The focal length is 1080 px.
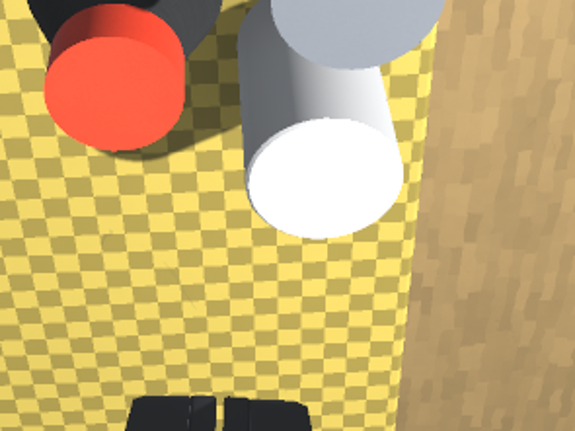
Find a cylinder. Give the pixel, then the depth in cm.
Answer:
(312, 137), 32.5 cm

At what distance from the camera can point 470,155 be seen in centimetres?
141.3

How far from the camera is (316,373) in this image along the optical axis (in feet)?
1.728

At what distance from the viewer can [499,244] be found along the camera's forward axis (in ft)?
5.006

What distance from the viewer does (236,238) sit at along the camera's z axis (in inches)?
18.24

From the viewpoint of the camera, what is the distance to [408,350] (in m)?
1.665

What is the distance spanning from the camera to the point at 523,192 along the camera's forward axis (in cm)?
146.2
